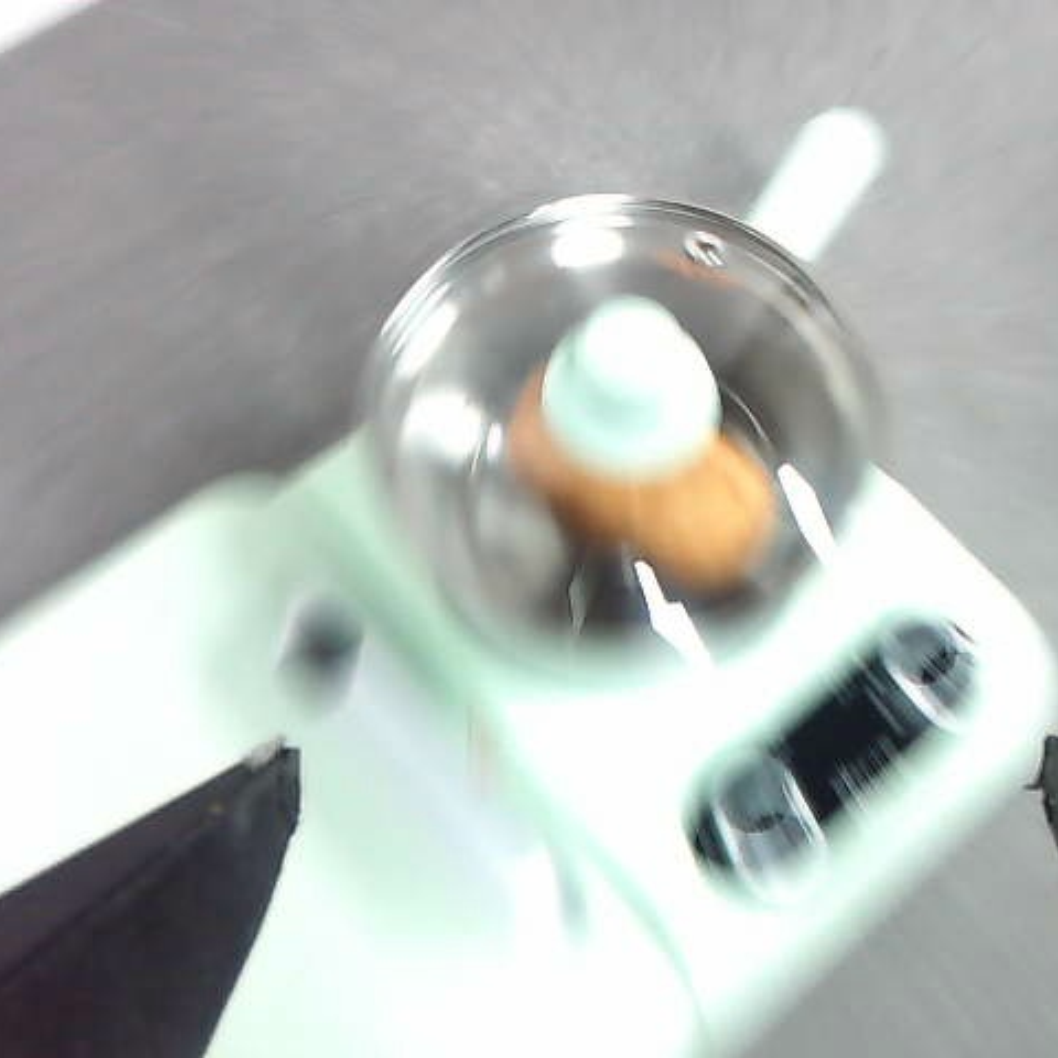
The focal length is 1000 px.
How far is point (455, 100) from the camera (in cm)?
50.5
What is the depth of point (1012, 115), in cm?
52.2
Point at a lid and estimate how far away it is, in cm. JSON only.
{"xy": [620, 395], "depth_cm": 26.7}
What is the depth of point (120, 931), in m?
0.089
